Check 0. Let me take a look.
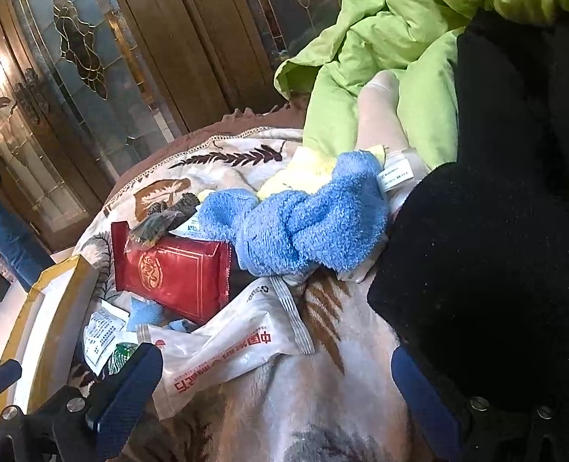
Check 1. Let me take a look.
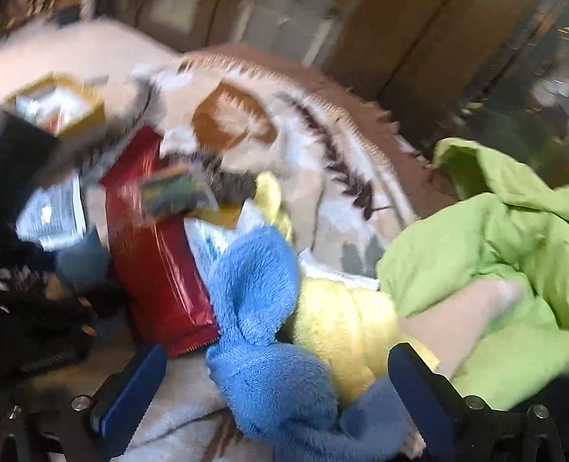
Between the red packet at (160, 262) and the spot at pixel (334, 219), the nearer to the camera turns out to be the red packet at (160, 262).
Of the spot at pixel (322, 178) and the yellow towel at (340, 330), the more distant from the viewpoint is the spot at pixel (322, 178).
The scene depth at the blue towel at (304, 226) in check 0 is 16.4 cm.
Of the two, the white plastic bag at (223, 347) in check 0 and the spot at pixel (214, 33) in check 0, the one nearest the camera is the white plastic bag at (223, 347) in check 0.
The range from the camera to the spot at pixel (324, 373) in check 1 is 12.4 cm.
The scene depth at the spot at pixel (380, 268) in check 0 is 19.0 cm.
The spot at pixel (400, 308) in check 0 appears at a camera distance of 16.1 cm.
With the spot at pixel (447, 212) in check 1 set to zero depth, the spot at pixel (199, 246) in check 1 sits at -12.4 cm.
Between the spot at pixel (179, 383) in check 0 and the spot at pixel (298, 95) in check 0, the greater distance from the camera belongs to the spot at pixel (298, 95) in check 0.
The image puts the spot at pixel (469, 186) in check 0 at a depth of 15.1 cm.
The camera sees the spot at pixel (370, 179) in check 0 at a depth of 18.0 cm.
